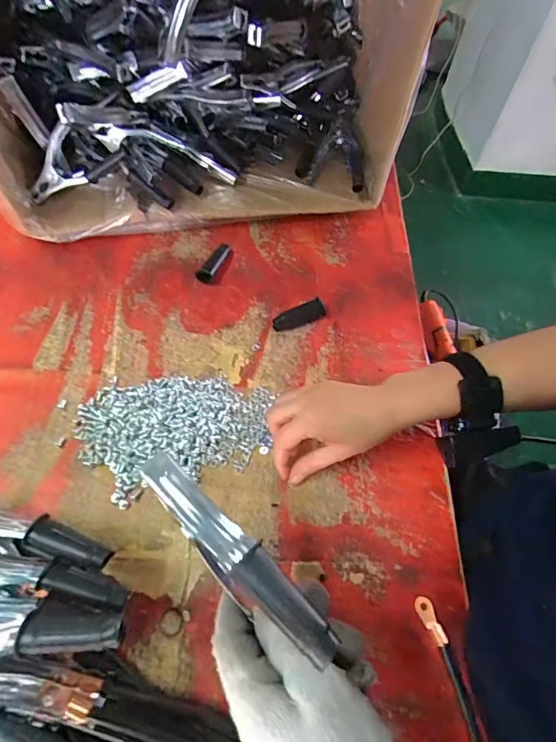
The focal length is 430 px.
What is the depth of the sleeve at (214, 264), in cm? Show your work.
Edges: (230, 247), (202, 283)
Actual size ≈ 5.9 cm
Size in pixels = √((230 − 202)² + (283 − 247)²) = 46 px
Distance from the camera = focal length × actual size ÷ size in pixels = 430 × 5.9 ÷ 46 = 55.2 cm
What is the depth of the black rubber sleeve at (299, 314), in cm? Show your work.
Edges: (273, 329), (325, 306)
Actual size ≈ 6.8 cm
Size in pixels = √((325 − 273)² + (329 − 306)²) = 57 px
Distance from the camera = focal length × actual size ÷ size in pixels = 430 × 6.8 ÷ 57 = 51.3 cm
